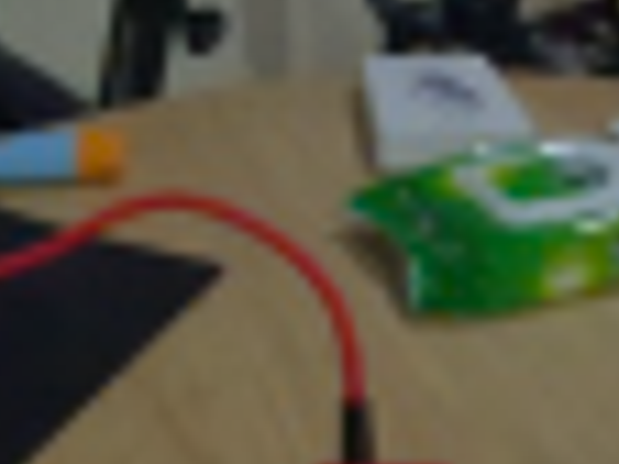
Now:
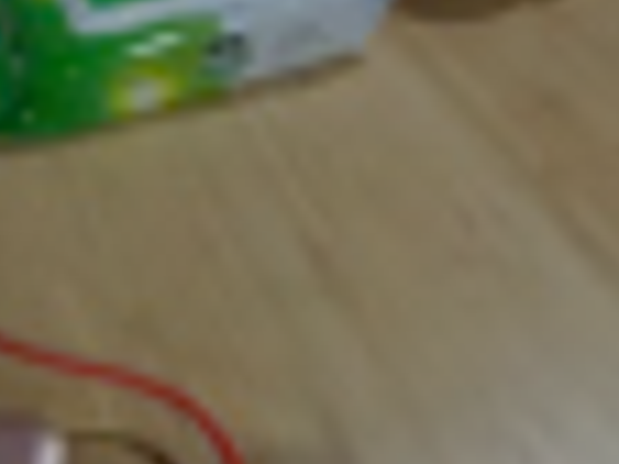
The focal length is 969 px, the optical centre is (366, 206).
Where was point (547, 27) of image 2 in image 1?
out of view
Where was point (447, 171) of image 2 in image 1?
out of view
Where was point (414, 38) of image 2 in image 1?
out of view
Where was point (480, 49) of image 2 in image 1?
out of view
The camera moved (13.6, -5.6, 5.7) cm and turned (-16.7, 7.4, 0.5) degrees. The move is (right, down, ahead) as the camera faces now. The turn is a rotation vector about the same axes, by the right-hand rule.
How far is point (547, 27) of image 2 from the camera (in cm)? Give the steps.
Match in image 1: out of view, so can't triangulate
Depth ~ 51.0 cm
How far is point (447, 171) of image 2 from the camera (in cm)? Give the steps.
Match in image 1: out of view, so can't triangulate
Depth ~ 41.1 cm
